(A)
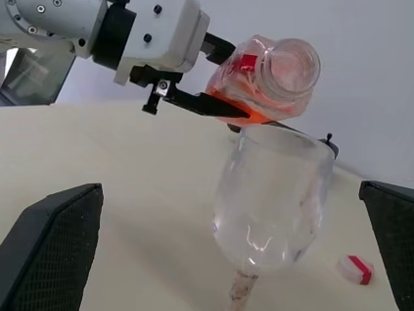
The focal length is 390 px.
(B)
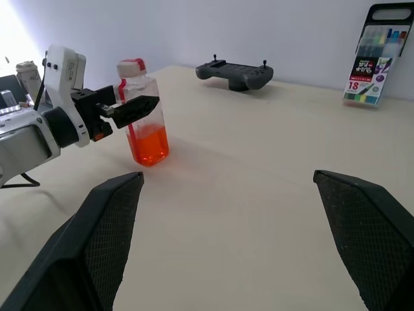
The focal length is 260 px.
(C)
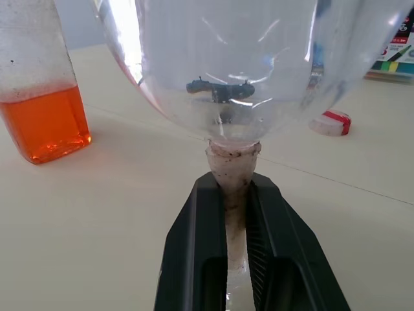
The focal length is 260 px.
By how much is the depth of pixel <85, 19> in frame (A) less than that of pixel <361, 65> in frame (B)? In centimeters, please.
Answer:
24.1
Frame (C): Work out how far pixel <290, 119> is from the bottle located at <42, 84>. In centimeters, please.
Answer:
19.3
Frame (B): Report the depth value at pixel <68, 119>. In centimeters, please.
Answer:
29.2
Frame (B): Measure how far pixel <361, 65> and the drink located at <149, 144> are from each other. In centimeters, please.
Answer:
44.7
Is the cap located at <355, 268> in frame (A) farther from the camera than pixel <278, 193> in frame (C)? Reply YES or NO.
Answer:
YES
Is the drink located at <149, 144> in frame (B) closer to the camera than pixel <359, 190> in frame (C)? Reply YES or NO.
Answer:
NO
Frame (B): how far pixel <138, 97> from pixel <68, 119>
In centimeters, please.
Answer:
9.0
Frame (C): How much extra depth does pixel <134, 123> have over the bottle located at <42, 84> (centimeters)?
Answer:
8.5
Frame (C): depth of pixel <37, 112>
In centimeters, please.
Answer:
19.4
